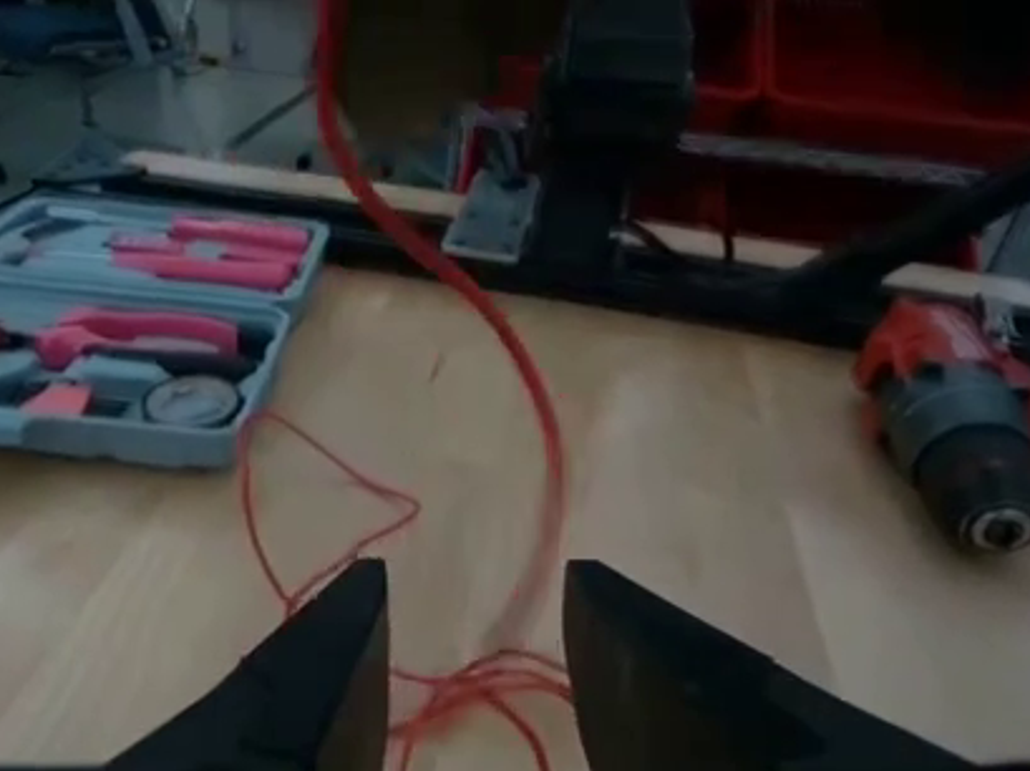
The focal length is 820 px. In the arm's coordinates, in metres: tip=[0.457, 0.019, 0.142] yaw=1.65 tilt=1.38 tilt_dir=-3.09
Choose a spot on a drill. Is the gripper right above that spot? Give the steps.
Drill: pixel (993, 434)
Going straight down, the gripper lands: below the image
Offset right in the image ≈ 0.250 m
Offset up in the image ≈ 0.215 m
Image right, in the arm's axes = (cos(yaw), sin(yaw)) = (cos(1.65), sin(1.65)) = (-0.079, 0.997)
Image up, in the arm's axes = (-sin(yaw), cos(yaw)) = (-0.997, -0.079)
Move = offset right × image right + offset up × image up = 0.250 × (-0.079, 0.997) + 0.215 × (-0.997, -0.079) = (-0.234, 0.232) m
Target = tip + move = (0.457, 0.019) + (-0.234, 0.232) = (0.223, 0.251) m
Length of the move = √((-0.234)² + 0.232²) = 0.330 m
Lined up (within 0.02 m)? 0.330 ≥ 0.02, so no
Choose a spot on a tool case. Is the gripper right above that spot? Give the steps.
Tool case: pixel (49, 381)
Going straight down, the gripper lands: below the image
Offset right in the image ≈ -0.165 m
Offset up in the image ≈ 0.259 m
Image right, in the arm's axes = (cos(yaw), sin(yaw)) = (cos(1.65), sin(1.65)) = (-0.079, 0.997)
Image up, in the arm's axes = (-sin(yaw), cos(yaw)) = (-0.997, -0.079)
Move = offset right × image right + offset up × image up = -0.165 × (-0.079, 0.997) + 0.259 × (-0.997, -0.079) = (-0.245, -0.185) m
Target = tip + move = (0.457, 0.019) + (-0.245, -0.185) = (0.212, -0.166) m
Length of the move = √((-0.245)² + (-0.185)²) = 0.307 m
Lined up (within 0.02 m)? 0.307 ≥ 0.02, so no
